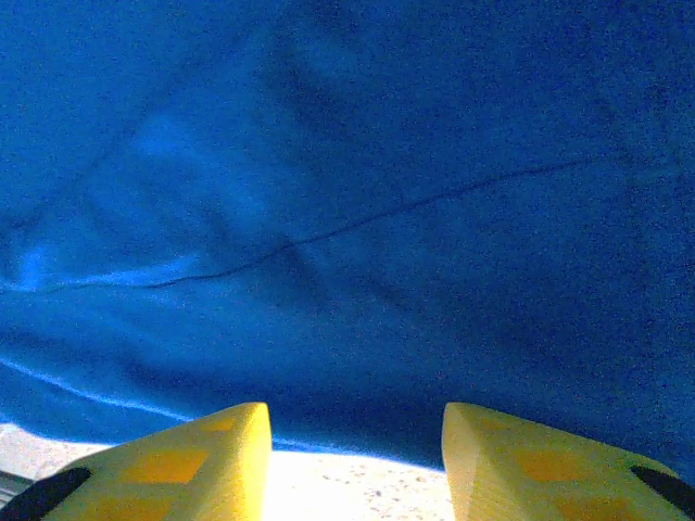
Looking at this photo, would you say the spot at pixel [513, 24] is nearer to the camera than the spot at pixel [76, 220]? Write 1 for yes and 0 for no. 1
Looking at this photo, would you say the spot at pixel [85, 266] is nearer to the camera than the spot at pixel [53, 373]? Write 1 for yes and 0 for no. 1
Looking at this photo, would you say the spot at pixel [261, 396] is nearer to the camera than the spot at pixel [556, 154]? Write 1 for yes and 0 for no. 0
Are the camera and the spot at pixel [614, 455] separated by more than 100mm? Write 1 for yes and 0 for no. 0
